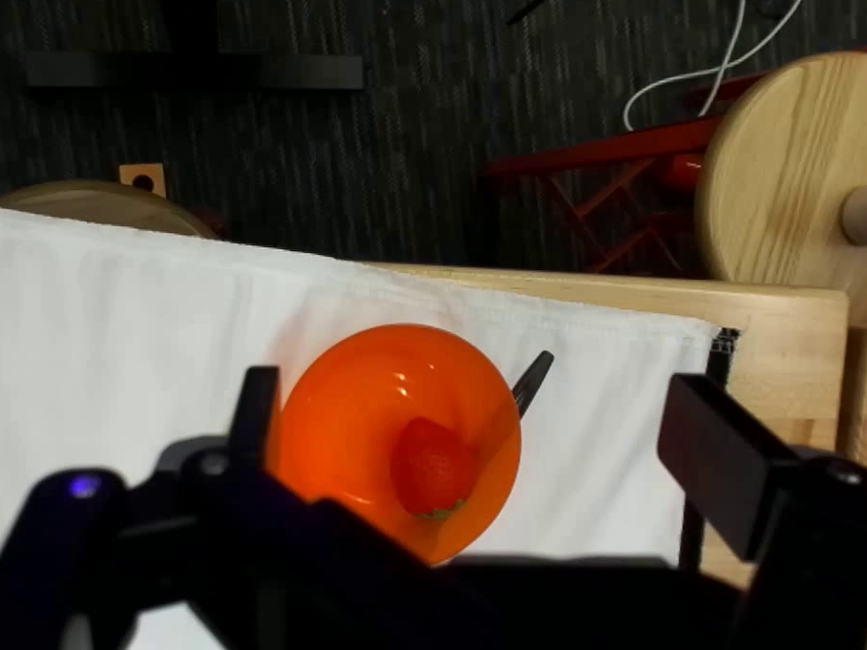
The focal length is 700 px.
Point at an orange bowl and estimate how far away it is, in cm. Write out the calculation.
Pixel: (337, 421)
Endpoints: (301, 375), (513, 486)
Size in pixels = √((513 − 301)² + (486 − 375)²) = 239 px
True size ≈ 11.7 cm
Depth = focal length × true size / size in pixels = 700 × 11.7 / 239 = 34.3 cm
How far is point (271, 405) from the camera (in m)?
0.135
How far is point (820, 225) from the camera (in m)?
0.780
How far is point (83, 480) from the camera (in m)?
0.104
